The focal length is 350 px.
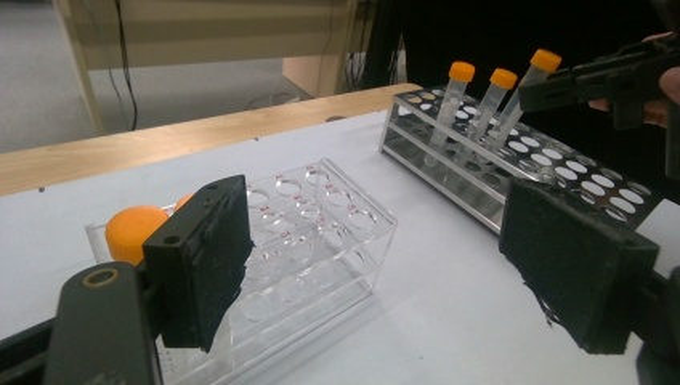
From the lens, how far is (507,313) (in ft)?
0.873

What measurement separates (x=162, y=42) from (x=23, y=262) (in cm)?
135.9

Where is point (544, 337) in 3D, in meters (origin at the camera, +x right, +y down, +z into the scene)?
(0.151, 0.107, 0.254)

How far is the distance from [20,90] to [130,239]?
2291 millimetres

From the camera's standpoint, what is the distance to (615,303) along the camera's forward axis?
66 millimetres

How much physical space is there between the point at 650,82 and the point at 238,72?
2369 mm

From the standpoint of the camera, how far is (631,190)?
0.296m

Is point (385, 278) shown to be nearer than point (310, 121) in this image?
Yes

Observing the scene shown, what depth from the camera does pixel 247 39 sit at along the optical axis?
4.980 ft

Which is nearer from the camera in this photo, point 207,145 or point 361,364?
point 361,364

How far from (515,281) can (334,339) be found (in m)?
0.166

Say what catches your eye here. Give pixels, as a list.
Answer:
- clear rack (321, 217)

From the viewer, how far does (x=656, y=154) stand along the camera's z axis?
2.943 feet

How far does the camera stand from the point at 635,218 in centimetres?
26.3

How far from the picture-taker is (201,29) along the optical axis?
139.0cm

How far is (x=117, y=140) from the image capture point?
395mm

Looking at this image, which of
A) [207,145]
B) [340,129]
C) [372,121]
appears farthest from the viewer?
[372,121]

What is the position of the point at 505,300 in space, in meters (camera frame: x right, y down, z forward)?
(0.132, 0.086, 0.275)
